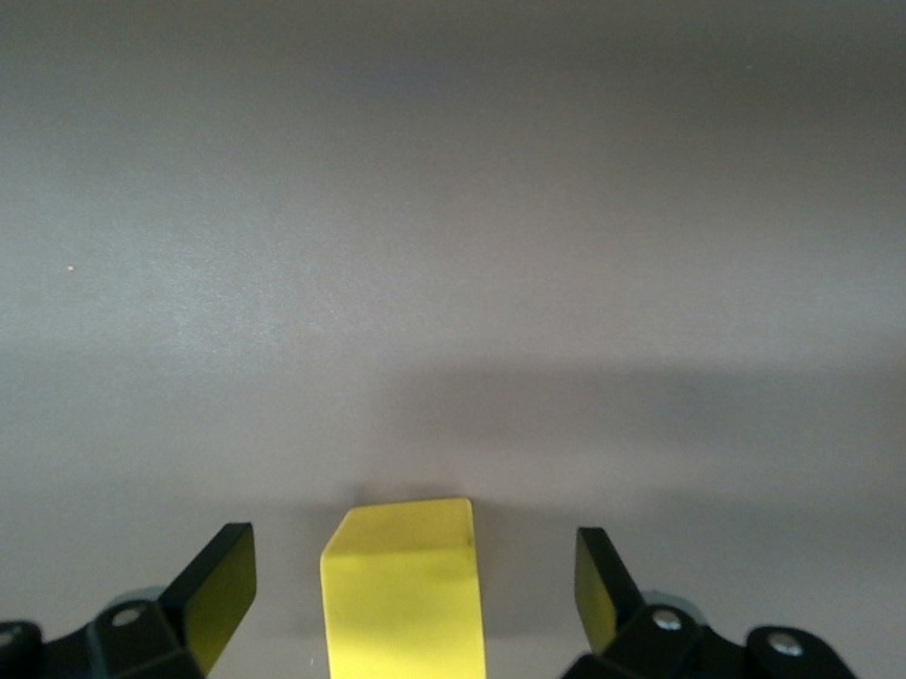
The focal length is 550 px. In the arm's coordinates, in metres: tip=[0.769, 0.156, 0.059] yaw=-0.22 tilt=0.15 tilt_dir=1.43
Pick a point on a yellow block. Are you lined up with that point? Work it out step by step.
Yellow block: at (404, 587)
Where the gripper would land: (424, 522)
Offset right in the image ≈ -0.006 m
Offset up in the image ≈ -0.016 m
Image right, in the arm's axes = (cos(yaw), sin(yaw)) = (cos(-0.22), sin(-0.22)) = (0.976, -0.218)
Image up, in the arm's axes = (-sin(yaw), cos(yaw)) = (0.218, 0.976)
Move = offset right × image right + offset up × image up = -0.006 × (0.976, -0.218) + (-0.016) × (0.218, 0.976) = (-0.009, -0.014) m
Target = tip + move = (0.769, 0.156) + (-0.009, -0.014) = (0.760, 0.142) m
Distance to move = √((-0.009)² + (-0.014)²) = 0.017 m
Lined up (within 0.02 m)? 0.017 < 0.02, so yes
